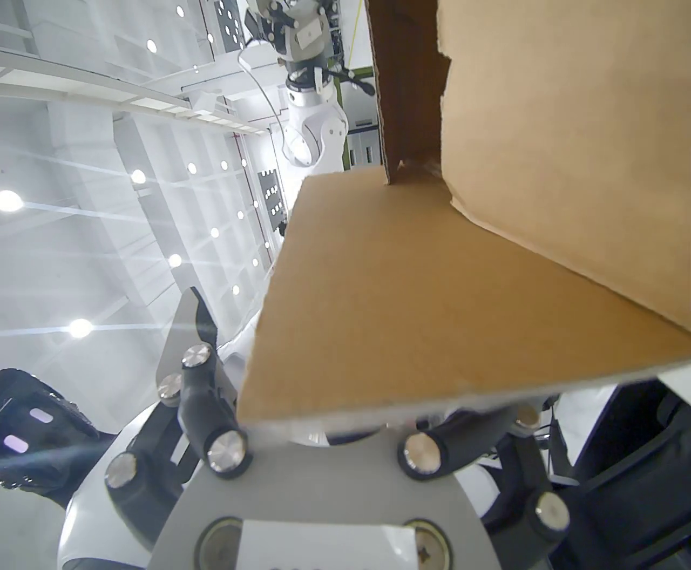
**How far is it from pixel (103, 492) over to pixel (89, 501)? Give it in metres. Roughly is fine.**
The distance is about 0.02m.

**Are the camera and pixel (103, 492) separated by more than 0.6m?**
nope

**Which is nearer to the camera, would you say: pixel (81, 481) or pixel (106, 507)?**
Looks like pixel (106, 507).

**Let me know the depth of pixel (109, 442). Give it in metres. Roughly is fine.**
Its depth is about 0.42m.

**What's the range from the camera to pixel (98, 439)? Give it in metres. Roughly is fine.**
0.42m.

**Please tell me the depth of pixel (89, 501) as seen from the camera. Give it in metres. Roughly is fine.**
Depth: 0.30m.

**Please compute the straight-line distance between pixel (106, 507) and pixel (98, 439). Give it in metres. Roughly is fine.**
It comes to 0.17m.

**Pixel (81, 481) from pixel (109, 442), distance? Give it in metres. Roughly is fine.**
Looks like 0.07m.

